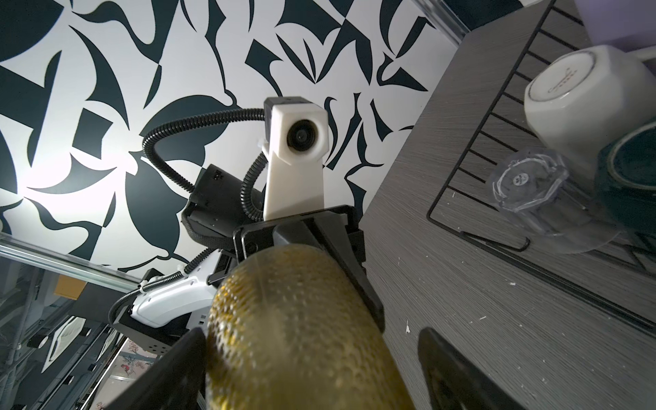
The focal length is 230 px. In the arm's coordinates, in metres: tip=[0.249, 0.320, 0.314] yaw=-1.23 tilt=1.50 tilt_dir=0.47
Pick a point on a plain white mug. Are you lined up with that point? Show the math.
Plain white mug: pixel (570, 101)
Going straight down, the gripper lands: below the picture
Offset right in the picture ≈ 0.159 m
Offset up in the picture ≈ 0.160 m
Picture right, in the arm's axes = (cos(yaw), sin(yaw)) = (cos(-1.23), sin(-1.23)) = (0.334, -0.942)
Picture up, in the arm's axes = (-sin(yaw), cos(yaw)) = (0.942, 0.334)
Move = offset right * picture right + offset up * picture up = 0.159 * (0.334, -0.942) + 0.160 * (0.942, 0.334) = (0.204, -0.096) m
Goal = tip + move = (0.249, 0.320) + (0.204, -0.096) = (0.453, 0.224) m
Distance to move = sqrt(0.204^2 + (-0.096)^2) = 0.225 m
Lined up (within 0.02 m)? 0.225 >= 0.02, so no
